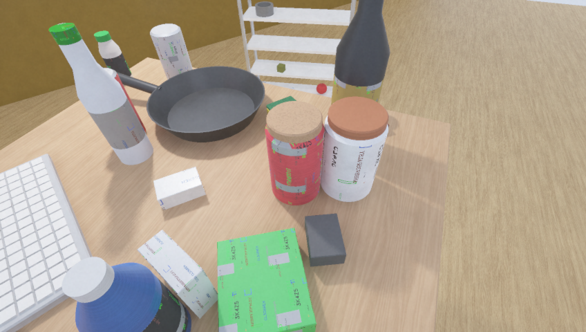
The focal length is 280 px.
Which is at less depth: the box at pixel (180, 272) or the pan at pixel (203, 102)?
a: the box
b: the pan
a

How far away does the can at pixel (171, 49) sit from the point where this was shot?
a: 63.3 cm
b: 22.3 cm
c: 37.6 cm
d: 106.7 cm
a

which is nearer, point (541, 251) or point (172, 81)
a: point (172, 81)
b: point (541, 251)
a

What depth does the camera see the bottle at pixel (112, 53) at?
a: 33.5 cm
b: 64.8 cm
b

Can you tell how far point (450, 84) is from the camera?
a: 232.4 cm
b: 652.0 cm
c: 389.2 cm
a

